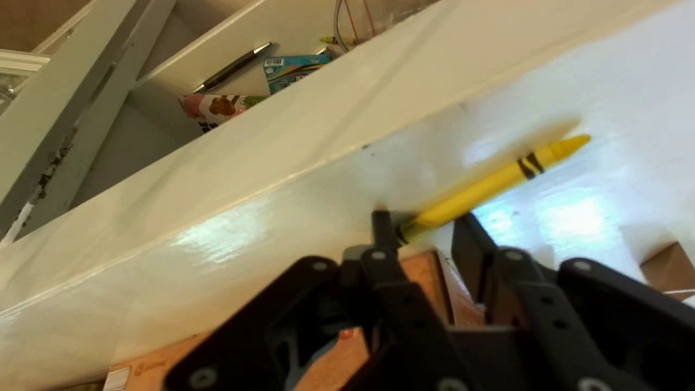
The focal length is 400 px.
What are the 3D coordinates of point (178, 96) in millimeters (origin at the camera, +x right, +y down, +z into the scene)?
(-244, -143, 565)

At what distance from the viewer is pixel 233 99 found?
0.552 metres

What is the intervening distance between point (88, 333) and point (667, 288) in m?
0.320

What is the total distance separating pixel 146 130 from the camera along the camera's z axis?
580mm

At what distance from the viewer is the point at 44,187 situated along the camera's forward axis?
1.311 feet

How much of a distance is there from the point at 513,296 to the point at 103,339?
0.813 ft

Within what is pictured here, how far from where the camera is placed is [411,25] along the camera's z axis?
16.2 centimetres

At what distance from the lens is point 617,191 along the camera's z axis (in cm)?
16.7

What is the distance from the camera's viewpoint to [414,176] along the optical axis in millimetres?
151

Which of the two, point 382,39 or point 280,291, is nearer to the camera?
point 280,291

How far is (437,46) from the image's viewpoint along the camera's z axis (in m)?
0.146

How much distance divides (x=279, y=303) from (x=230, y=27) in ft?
1.570

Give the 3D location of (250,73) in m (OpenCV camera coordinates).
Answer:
(-0.137, -0.168, 0.542)

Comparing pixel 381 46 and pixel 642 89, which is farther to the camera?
pixel 381 46

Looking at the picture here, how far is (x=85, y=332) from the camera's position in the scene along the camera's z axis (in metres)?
0.236

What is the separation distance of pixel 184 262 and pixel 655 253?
24.1 cm

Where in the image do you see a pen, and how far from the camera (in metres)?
[233, 67], 0.530 metres

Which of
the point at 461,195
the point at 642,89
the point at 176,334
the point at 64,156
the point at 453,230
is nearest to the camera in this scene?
the point at 642,89

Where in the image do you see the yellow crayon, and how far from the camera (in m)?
[483,187], 0.153 m
